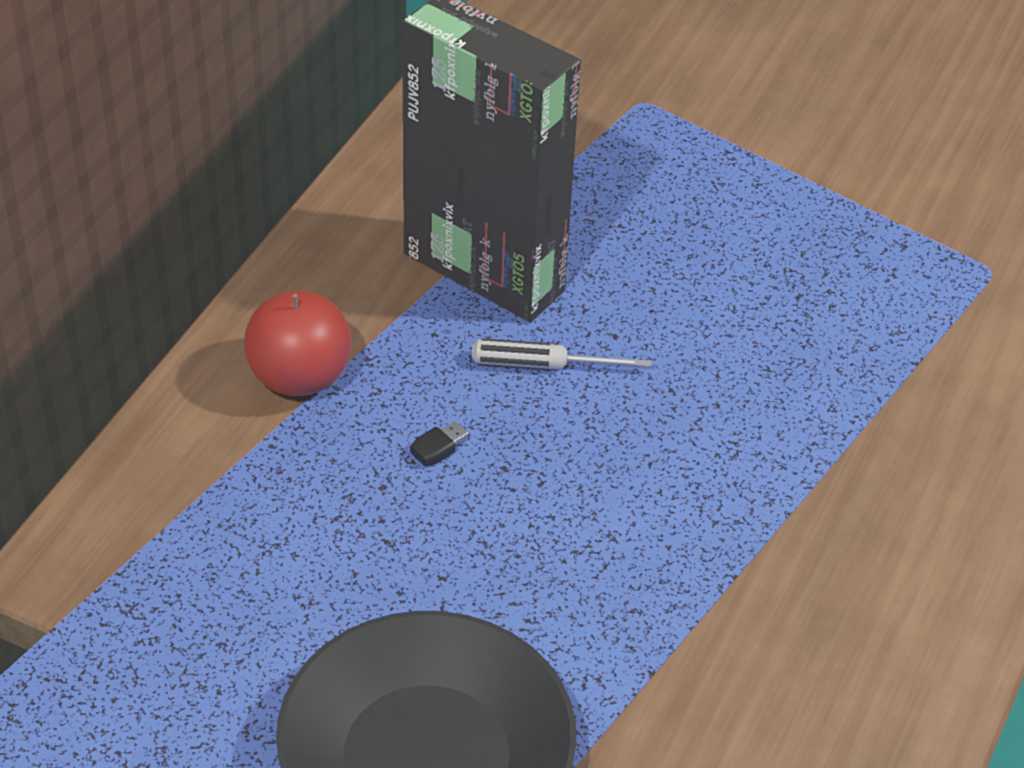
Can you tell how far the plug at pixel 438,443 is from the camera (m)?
1.22 m
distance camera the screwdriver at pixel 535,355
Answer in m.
1.27 m
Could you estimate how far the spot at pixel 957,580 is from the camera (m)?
1.18 m
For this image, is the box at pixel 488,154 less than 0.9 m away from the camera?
No
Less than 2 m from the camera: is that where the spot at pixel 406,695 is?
Yes
